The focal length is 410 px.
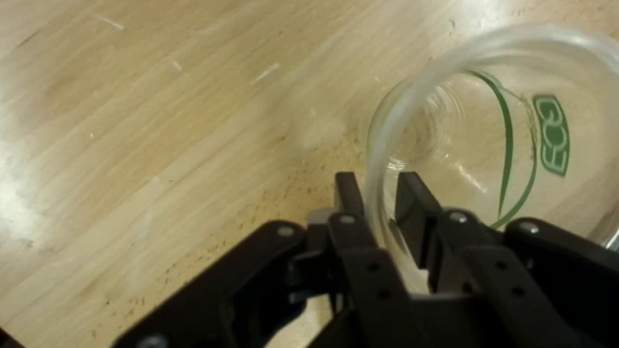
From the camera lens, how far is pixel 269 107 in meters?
0.212

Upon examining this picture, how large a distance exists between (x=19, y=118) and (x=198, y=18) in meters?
0.097

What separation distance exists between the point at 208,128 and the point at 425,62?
0.394 feet

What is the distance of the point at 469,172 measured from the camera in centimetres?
23.0

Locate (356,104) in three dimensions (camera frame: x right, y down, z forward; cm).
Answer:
(2.5, -3.7, 21.8)

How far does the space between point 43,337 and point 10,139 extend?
100mm

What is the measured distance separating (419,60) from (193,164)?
0.132 meters

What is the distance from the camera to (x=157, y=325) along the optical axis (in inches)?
3.14

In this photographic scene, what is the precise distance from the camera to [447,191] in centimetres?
23.0

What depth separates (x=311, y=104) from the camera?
8.45 inches

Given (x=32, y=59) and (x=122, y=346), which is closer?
(x=122, y=346)

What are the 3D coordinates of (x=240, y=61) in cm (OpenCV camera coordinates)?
(-3.5, -5.7, 20.8)

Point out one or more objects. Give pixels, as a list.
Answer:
- clear plastic cup [521,143]

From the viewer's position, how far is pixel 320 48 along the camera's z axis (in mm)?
213

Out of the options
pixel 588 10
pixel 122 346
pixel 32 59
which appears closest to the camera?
pixel 122 346

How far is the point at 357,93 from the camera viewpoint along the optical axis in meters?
0.218

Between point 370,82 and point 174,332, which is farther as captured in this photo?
point 370,82

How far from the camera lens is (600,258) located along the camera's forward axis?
99 mm
